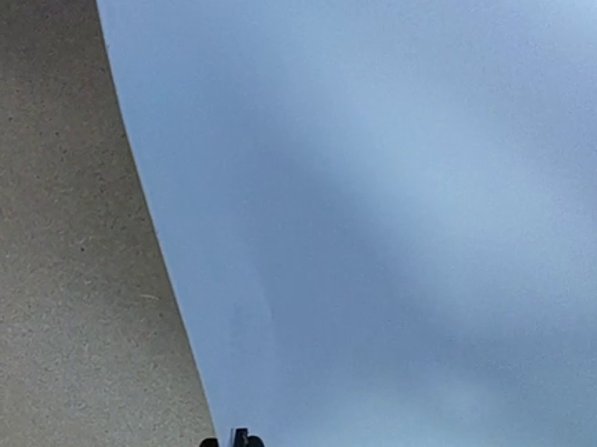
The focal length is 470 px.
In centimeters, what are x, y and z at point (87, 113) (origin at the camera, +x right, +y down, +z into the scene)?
(-7.7, -4.1, 15.8)

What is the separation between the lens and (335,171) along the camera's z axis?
0.147m

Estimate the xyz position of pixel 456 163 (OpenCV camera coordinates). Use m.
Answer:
(0.052, -0.019, 0.149)

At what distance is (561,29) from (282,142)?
114 mm

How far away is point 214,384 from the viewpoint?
0.147 metres

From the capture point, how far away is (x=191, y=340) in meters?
0.147

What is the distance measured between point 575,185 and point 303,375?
0.374 feet

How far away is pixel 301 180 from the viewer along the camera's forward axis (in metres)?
0.146

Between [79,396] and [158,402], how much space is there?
3.0 cm

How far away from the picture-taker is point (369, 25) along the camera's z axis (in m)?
0.150

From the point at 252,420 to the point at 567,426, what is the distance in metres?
0.117

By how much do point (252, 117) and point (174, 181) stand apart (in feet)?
0.107

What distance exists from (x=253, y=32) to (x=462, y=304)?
4.46 inches

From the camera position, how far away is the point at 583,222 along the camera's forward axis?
14.9 cm

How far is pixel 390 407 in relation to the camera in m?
0.146

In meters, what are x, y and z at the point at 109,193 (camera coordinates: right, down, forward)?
(-0.066, -0.010, 0.156)

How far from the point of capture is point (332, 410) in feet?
0.474

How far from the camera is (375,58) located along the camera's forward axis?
14.9 cm
